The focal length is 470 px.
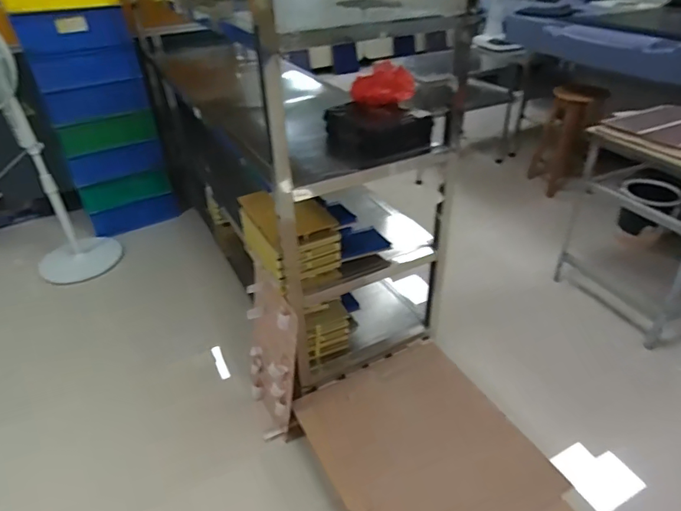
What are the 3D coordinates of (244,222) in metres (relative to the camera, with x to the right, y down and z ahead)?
(-0.301, -0.102, 1.454)

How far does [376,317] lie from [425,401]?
1.453 feet

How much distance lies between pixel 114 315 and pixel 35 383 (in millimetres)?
585

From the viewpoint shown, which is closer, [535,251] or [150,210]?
[535,251]

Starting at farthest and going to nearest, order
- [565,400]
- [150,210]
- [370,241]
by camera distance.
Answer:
[150,210], [565,400], [370,241]

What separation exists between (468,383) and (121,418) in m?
1.45

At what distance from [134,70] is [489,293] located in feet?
6.82

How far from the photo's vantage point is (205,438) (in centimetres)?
220.0

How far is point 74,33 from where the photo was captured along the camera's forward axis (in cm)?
206.0

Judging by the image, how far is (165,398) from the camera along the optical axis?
2144 mm

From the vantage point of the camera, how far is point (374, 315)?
1805 mm

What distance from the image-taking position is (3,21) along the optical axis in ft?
6.33

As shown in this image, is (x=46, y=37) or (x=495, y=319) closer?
(x=46, y=37)

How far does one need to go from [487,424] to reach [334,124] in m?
0.99

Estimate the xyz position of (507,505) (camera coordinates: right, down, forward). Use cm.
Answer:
(42.9, 64.0, 119.6)

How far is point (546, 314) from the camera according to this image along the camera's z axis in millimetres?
2254

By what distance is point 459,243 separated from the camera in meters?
2.43

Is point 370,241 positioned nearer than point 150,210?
Yes

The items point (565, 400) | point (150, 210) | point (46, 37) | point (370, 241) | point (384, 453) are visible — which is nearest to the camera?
point (384, 453)

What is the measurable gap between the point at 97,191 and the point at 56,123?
371mm

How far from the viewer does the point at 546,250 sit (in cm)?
214.3

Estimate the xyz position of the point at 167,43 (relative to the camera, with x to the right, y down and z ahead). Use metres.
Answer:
(-0.910, -1.115, 2.461)

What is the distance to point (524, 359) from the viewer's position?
7.837 feet
